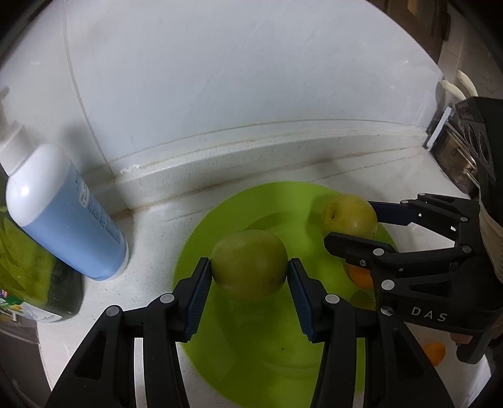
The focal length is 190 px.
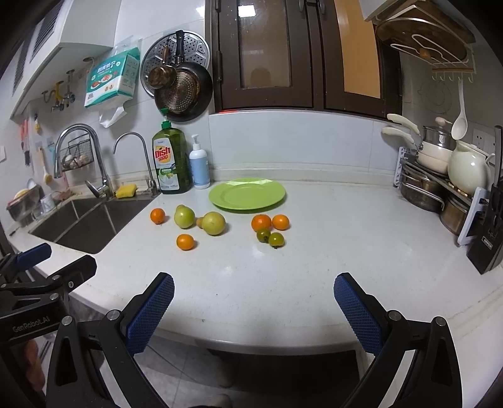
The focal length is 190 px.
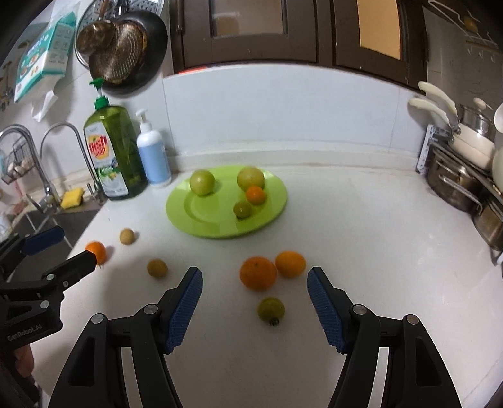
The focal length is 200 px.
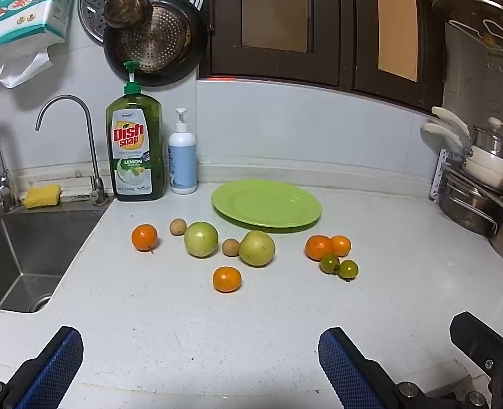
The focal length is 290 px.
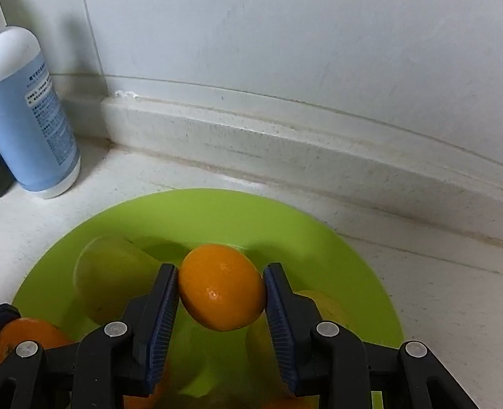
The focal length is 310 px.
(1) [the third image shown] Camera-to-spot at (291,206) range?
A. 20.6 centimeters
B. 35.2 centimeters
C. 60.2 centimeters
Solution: B.
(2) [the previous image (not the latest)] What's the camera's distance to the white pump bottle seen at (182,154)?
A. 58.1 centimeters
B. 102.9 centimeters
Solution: A.
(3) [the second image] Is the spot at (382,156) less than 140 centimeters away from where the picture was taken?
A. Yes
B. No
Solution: A.
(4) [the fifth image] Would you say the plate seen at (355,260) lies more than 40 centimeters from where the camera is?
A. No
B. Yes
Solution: A.
